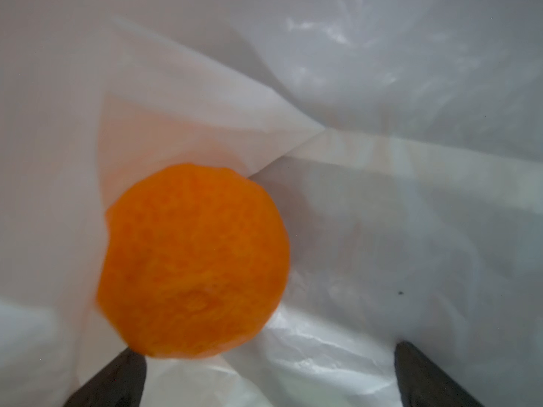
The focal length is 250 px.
Lining up the fingers on the plastic bag at (460,229) means moving them 6.2 cm to the right and 4.7 cm up.
In the pointing direction, the distance still to close between the jaws and the plastic bag at (460,229) is 0.7 cm.
